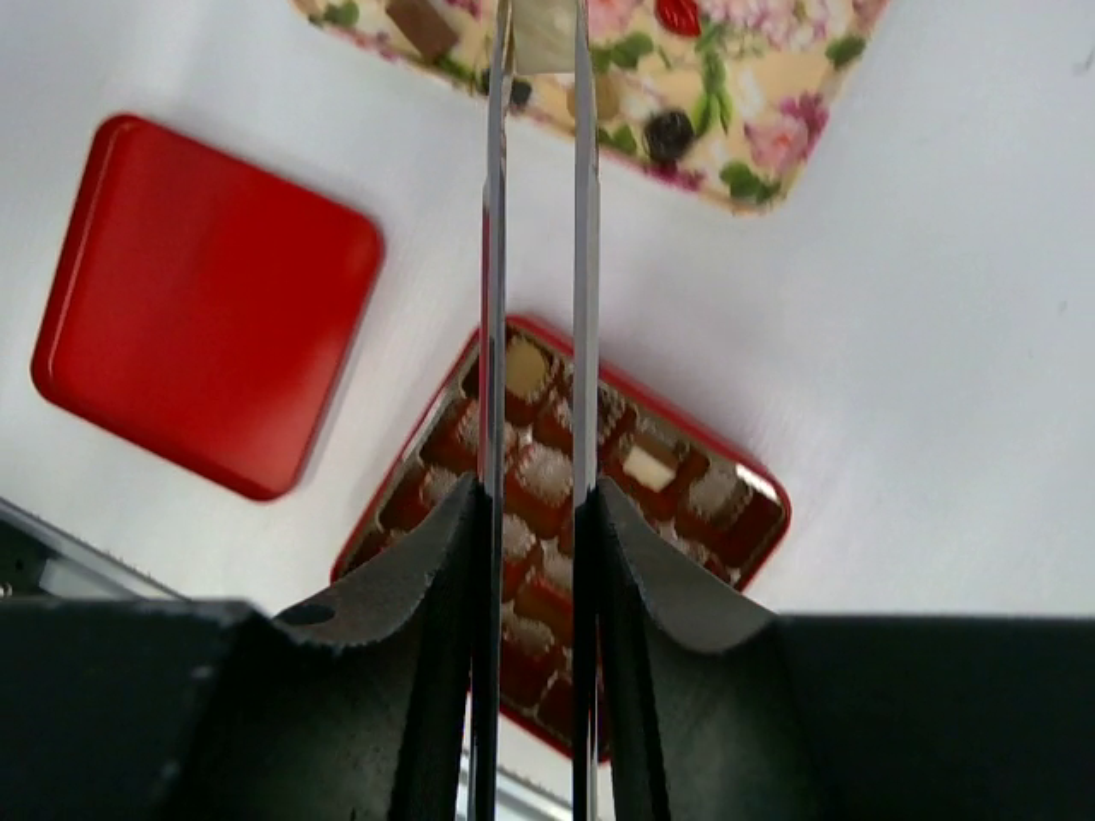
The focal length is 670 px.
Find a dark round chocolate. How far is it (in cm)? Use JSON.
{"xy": [668, 132], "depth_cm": 34.3}
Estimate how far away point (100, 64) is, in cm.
39.0
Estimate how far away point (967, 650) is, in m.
0.033
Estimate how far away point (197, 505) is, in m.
0.421
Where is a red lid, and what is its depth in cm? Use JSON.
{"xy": [214, 283], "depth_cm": 39.8}
